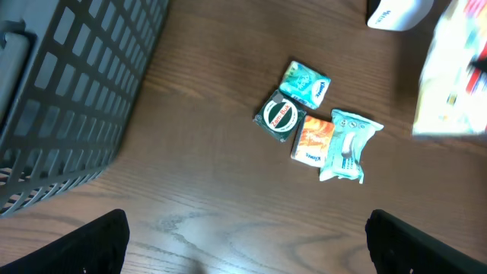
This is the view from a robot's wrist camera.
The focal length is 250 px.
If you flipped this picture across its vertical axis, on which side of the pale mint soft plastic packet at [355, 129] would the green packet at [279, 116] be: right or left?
Right
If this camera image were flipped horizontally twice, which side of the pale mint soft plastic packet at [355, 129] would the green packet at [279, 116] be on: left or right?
Left
